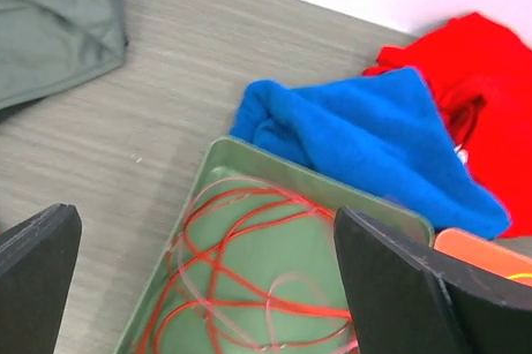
How far do I need to slide sideways to line up with the blue cloth at (368, 133)?
Options: right: 13 cm | left: 13 cm
right: 13 cm
Compute the depth of the orange tray at (463, 246) in camera coordinates.
Options: 17 cm | 70 cm | 9 cm | 35 cm
35 cm
remaining TCP advance to the green tray at (230, 157)?
Options: 74 cm | 45 cm | 27 cm | 17 cm
17 cm
